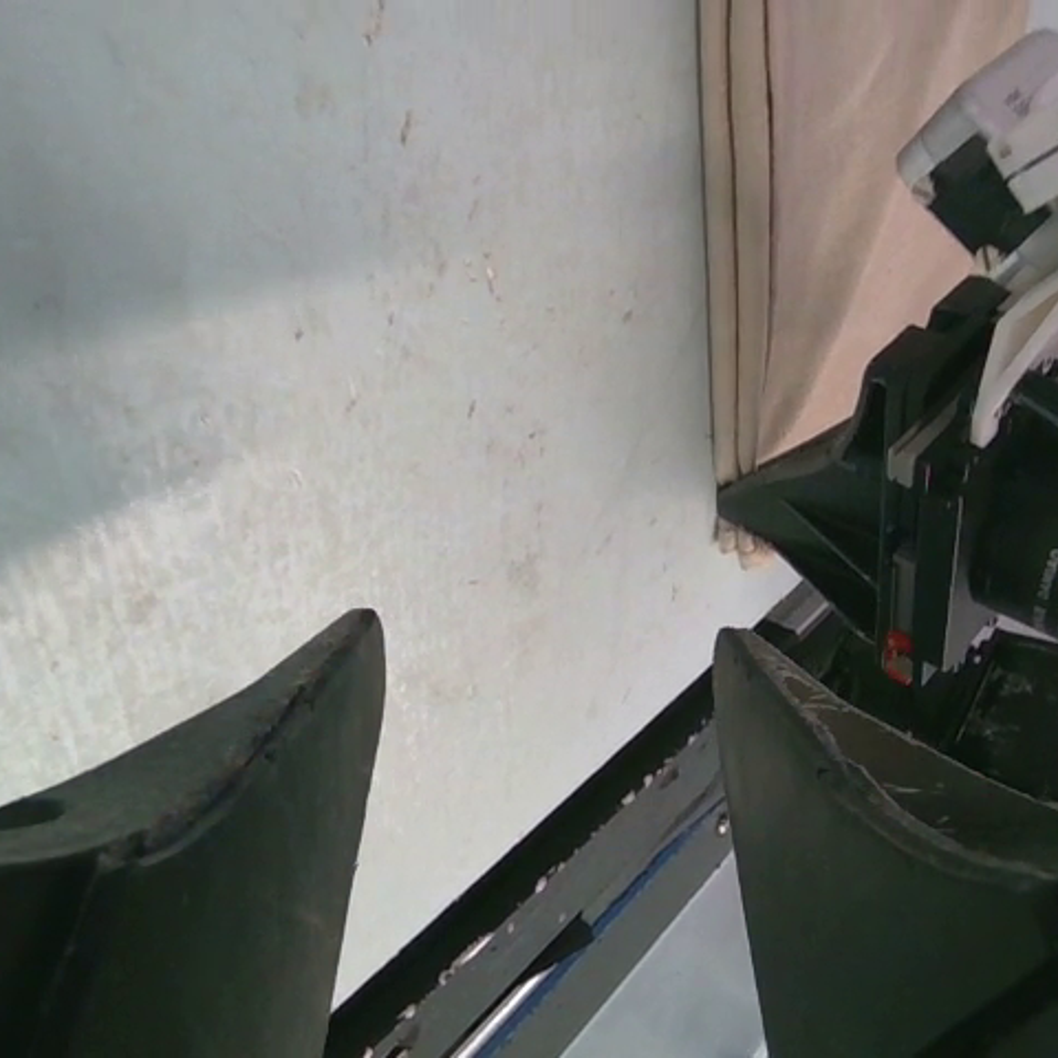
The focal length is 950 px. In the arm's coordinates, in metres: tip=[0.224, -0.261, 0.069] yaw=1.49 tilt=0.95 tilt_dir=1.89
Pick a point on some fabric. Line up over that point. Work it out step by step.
Fabric: at (829, 76)
Where the gripper would land: (292, 522)
Gap right in the picture: about 0.207 m
Gap up in the picture: about 0.060 m
Picture right, in the arm's axes = (cos(yaw), sin(yaw)) = (cos(1.49), sin(1.49)) = (0.081, 0.997)
Picture up, in the arm's axes = (-sin(yaw), cos(yaw)) = (-0.997, 0.081)
Move = gap right * picture right + gap up * picture up = 0.207 * (0.081, 0.997) + 0.060 * (-0.997, 0.081) = (-0.043, 0.211) m
New position = tip + move = (0.224, -0.261) + (-0.043, 0.211) = (0.181, -0.050) m
Distance to move = sqrt((-0.043)^2 + 0.211^2) = 0.215 m
Lined up to begin with (within 0.02 m)? 0.215 >= 0.02, so no
